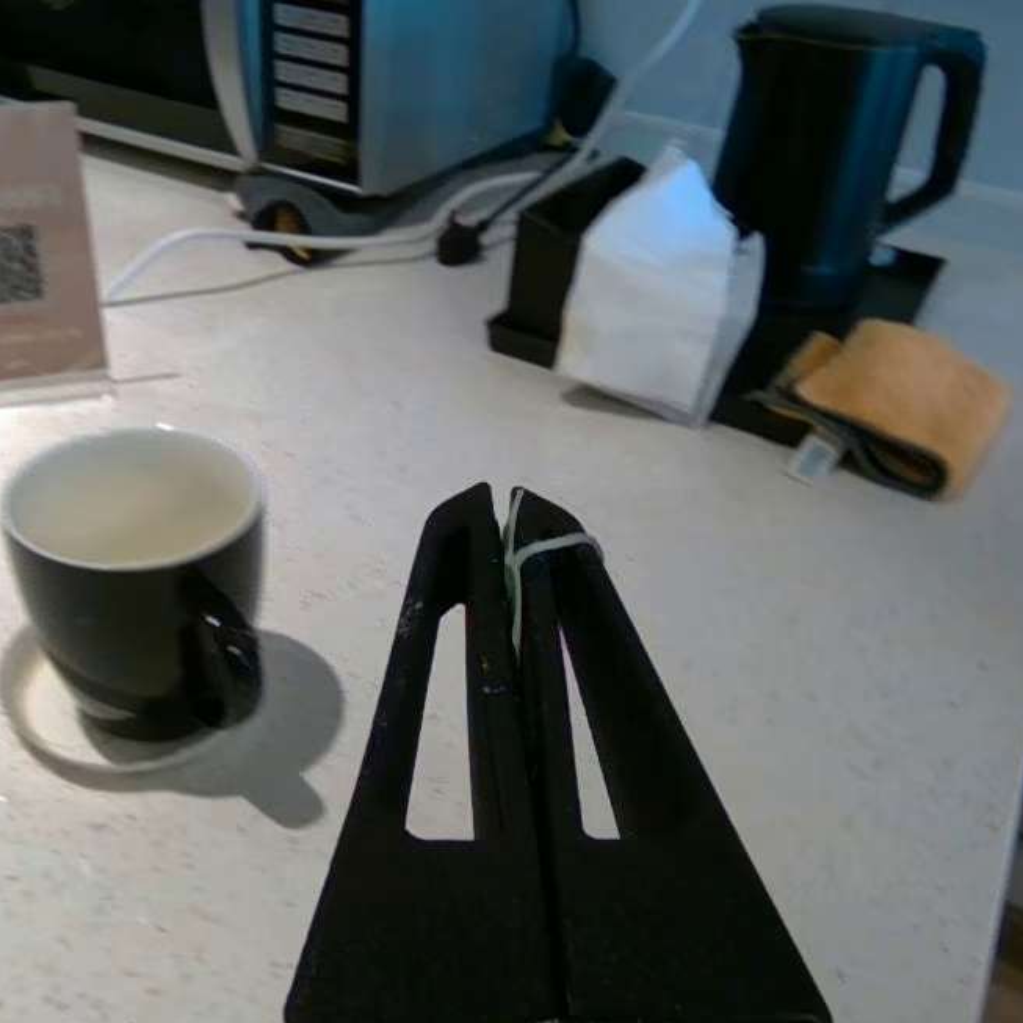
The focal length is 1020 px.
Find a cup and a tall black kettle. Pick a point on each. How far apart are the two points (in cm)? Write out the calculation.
Cup: pixel (133, 574), depth ≈ 32.6 cm
Tall black kettle: pixel (829, 148), depth ≈ 68.1 cm
Difference in the image plane ≈ 46.7 cm
Depth difference = 68.1 − 32.6 = 35.5 cm
Straight-line distance = √(difference in the image plane² + depth difference²) = √(46.7² + 35.5²) = 58.7 cm
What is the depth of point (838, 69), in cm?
65.1
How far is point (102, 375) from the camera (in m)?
0.598
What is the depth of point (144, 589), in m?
0.331
